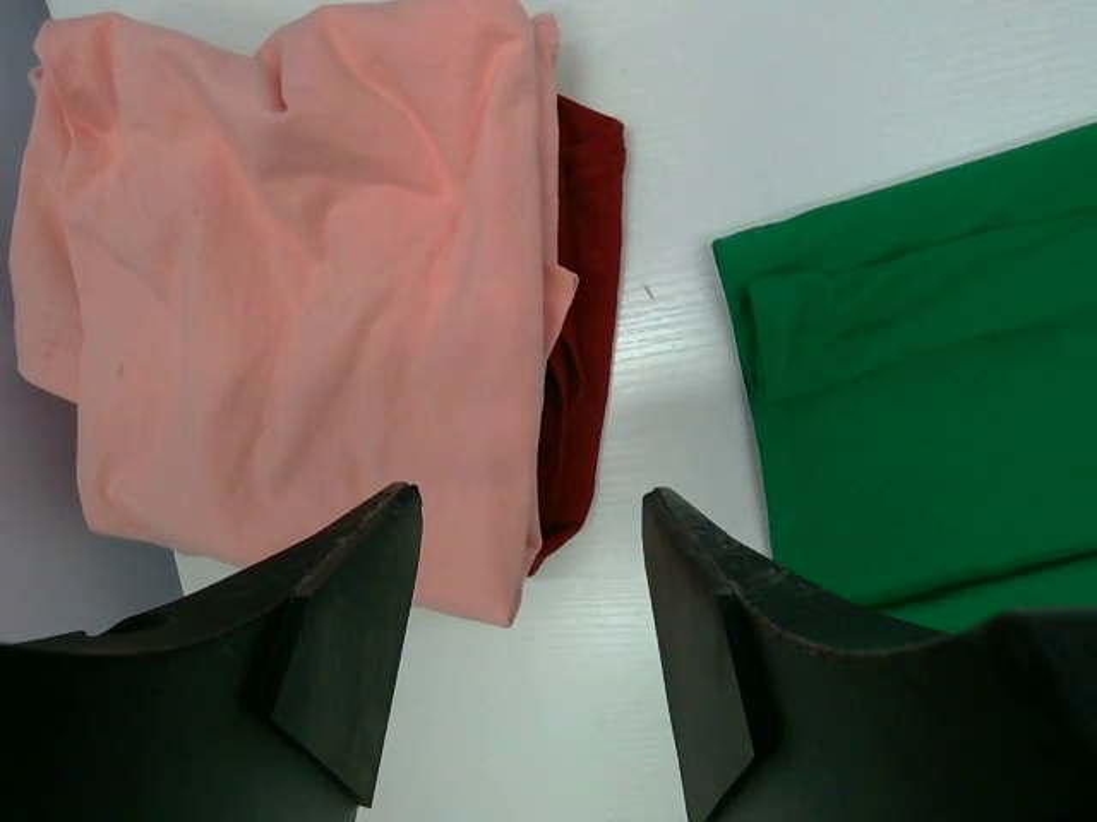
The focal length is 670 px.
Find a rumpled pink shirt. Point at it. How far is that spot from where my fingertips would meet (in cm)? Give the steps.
Where the fingertips would meet: at (526, 493), depth ≈ 14.9 cm
Rumpled pink shirt: at (293, 276), depth ≈ 28.3 cm
Ahead = object depth − fingertip depth = 28.3 − 14.9 = 13.4 cm
Right of the fingertips ≈ -10.4 cm
Down from the fingertips ≈ -7.7 cm
Straight-line distance = √(ahead² + right² + down²) = √(13.4² + (-10.4)² + (-7.7)²) = 18.6 cm
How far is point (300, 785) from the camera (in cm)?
8.4
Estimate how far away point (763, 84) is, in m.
0.266
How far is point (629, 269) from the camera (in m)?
0.289
